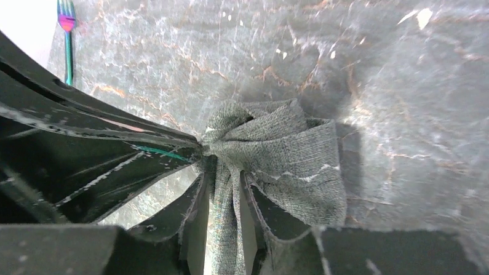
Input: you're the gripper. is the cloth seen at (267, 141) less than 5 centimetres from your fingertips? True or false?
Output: True
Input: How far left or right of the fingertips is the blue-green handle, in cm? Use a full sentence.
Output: Taken left-right from the claw, the blue-green handle is located 24.5 centimetres to the left.
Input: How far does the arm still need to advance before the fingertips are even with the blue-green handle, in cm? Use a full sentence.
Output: The gripper's remaining advance to be level with the blue-green handle is 31.5 centimetres.
